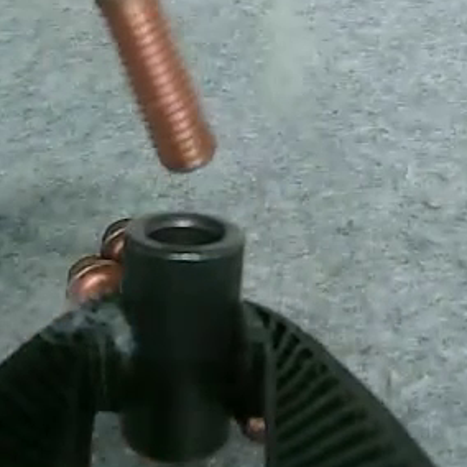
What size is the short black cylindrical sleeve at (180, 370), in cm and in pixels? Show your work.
Real size ≈ 3.8 cm
Opposite edges: (179, 461), (183, 213)
Size in the image = √((183 - 179)² + (461 - 213)²) = 248 px
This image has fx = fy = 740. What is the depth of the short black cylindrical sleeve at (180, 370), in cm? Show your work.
Distance = focal length × real size / size in the image = 740 × 3.8 / 248 = 11.3 cm
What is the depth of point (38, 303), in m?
0.245
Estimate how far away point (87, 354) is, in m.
0.106
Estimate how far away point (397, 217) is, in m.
0.263
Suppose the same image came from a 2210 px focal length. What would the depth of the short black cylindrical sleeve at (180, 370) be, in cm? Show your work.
Distance = focal length × real size / size in the image = 2210 × 3.8 / 248 = 33.9 cm
